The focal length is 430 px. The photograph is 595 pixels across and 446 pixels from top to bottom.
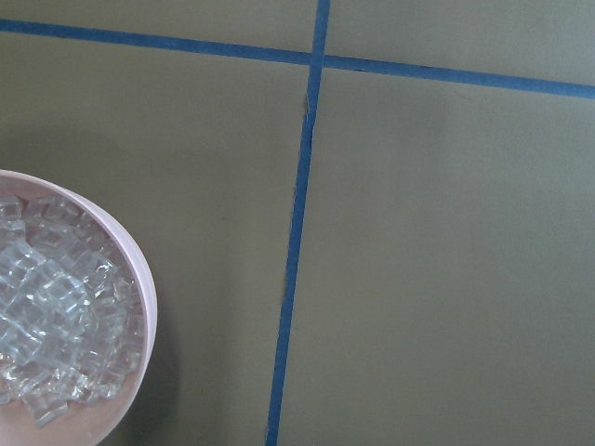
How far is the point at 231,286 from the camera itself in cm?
36.7

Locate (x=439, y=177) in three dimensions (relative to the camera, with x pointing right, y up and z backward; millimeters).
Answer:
(117, 37, -359)

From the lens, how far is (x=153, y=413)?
376 mm

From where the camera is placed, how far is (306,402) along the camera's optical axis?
37.3 cm

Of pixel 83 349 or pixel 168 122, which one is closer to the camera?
pixel 83 349

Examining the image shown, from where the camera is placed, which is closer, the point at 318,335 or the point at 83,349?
the point at 83,349

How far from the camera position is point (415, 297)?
1.202ft

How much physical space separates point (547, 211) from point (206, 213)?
0.938 ft

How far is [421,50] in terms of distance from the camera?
352 mm

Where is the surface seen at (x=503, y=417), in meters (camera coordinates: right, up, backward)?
(0.178, -0.170, -0.372)

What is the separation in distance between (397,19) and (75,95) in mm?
273

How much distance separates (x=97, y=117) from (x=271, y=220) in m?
0.169

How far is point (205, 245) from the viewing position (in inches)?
14.37

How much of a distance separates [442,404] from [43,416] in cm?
31.6

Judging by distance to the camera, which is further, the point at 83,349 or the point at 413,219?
the point at 413,219

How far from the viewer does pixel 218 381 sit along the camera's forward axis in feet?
1.224

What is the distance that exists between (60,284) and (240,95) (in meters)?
0.200

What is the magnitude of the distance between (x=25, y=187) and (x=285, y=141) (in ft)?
0.634

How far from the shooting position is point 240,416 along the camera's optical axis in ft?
1.230

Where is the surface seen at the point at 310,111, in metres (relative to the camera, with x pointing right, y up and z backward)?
(0.010, 0.091, -0.357)

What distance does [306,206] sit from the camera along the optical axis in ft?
1.188
